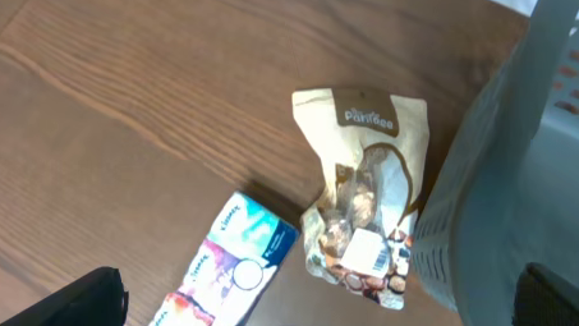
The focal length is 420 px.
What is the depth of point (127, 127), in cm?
47.4
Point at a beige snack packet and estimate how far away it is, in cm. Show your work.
Pixel: (363, 125)
Endpoints: (361, 90), (361, 294)
Apparent size = 294 - 90 = 204 px
Physical size ≈ 21.4 cm
Distance from the camera = focal length × physical size / apparent size = 420 × 21.4 / 204 = 44.1 cm
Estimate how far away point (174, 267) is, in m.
0.432
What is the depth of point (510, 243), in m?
0.401
